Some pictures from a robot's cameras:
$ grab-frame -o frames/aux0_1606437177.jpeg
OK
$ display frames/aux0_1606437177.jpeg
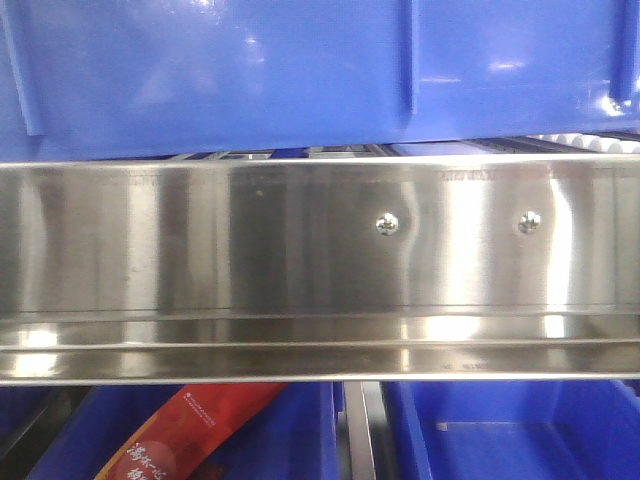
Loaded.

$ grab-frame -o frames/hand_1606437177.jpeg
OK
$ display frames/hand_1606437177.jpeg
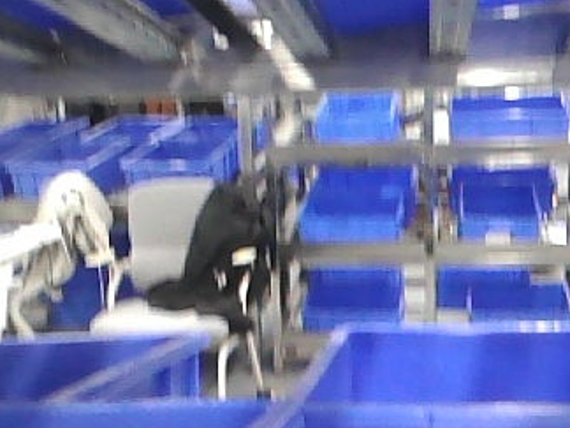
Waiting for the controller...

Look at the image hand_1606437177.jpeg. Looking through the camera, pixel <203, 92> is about one hundred nineteen centimetres away.
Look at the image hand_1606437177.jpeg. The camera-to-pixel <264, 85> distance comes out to one hundred sixteen centimetres.
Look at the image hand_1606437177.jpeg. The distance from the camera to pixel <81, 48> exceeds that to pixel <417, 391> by sixteen centimetres.
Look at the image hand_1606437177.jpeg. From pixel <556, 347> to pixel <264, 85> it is fifty-one centimetres.
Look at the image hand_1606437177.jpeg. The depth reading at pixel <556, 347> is one hundred eleven centimetres.
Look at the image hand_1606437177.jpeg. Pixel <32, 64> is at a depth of one hundred twenty-two centimetres.
